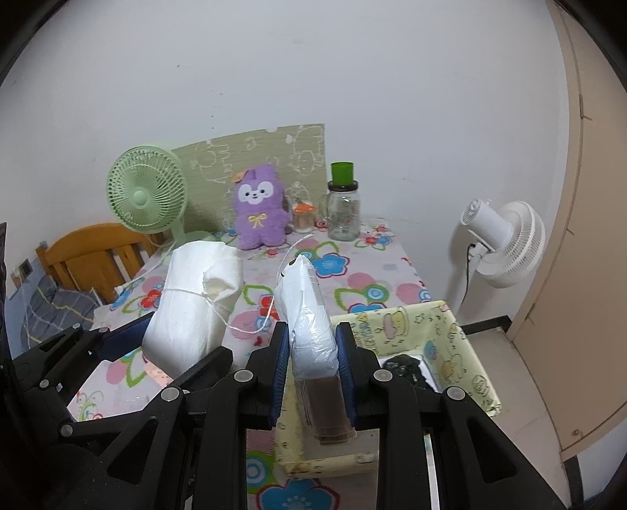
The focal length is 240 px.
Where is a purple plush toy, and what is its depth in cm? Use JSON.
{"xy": [262, 220], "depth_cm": 55.9}
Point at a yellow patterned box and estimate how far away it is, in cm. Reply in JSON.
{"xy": [427, 330], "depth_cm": 27.1}
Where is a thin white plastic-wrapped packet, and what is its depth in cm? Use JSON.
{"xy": [299, 301], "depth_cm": 11.4}
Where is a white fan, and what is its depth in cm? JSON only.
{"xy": [510, 236], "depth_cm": 51.3}
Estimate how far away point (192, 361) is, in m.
0.109
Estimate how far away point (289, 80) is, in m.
0.477
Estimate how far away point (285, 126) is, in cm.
55.2
